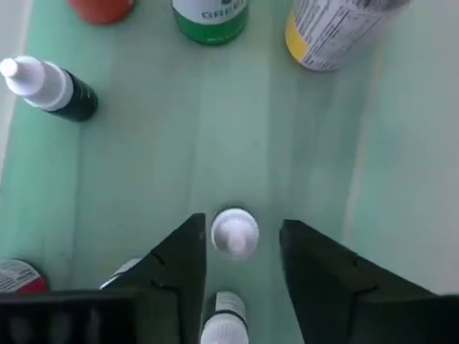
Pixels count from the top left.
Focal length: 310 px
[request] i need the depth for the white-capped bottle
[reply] around 3.9in
